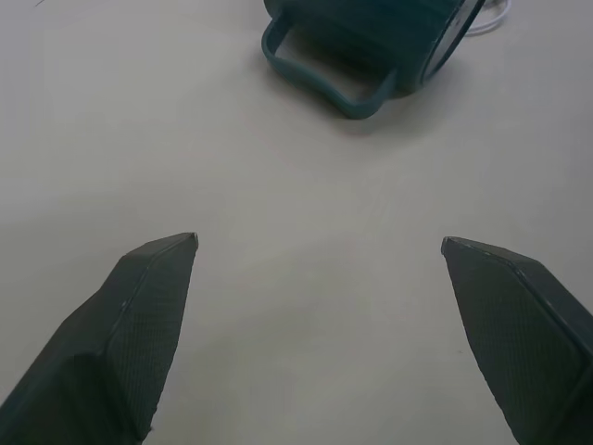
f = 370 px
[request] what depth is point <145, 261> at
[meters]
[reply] 0.073 meters
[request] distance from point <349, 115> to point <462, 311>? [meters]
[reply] 0.148 meters
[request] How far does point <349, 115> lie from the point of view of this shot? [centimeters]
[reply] 21.1 centimeters
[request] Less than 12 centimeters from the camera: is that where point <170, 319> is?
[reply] yes
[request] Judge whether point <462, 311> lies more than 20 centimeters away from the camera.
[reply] no
